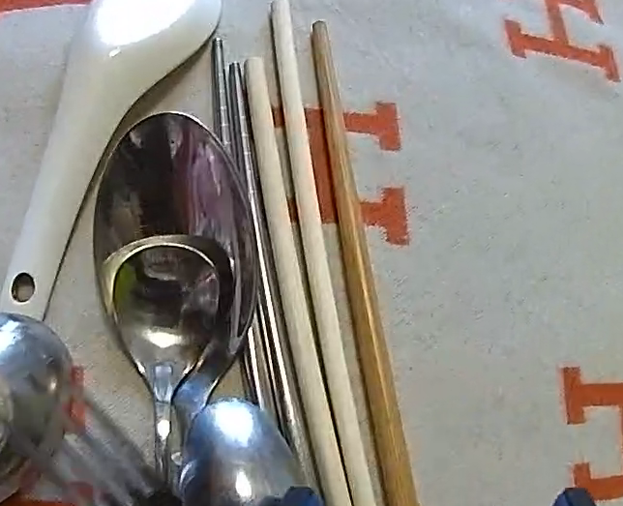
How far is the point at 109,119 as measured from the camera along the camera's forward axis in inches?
5.72

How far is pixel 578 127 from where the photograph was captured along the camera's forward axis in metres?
0.181

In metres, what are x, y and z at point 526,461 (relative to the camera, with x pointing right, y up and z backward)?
(0.058, -0.056, -0.146)

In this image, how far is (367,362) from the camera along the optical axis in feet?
0.479

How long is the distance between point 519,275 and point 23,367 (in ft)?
0.437

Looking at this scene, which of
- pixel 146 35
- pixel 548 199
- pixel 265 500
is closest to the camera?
pixel 265 500

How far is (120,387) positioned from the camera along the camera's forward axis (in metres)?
0.139

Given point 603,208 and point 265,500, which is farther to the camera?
point 603,208

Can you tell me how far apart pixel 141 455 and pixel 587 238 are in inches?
5.57

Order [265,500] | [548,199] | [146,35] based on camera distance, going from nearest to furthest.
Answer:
[265,500], [146,35], [548,199]

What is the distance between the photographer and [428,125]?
17.2 cm

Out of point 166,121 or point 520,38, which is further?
point 520,38

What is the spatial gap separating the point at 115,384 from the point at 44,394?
19 mm

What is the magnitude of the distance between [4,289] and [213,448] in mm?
69

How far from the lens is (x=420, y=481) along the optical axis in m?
0.141

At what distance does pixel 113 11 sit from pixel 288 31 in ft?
0.172

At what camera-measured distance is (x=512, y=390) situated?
15.2 cm

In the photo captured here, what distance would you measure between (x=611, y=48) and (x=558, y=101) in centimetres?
4.2

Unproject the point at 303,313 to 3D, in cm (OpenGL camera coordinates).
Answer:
(-0.2, -1.5, -14.7)

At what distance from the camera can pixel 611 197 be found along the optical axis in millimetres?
176

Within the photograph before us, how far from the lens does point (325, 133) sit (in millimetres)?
165

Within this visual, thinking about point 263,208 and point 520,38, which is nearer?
point 263,208

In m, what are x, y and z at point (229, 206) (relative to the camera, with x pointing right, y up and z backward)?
(-0.019, 0.011, -0.136)
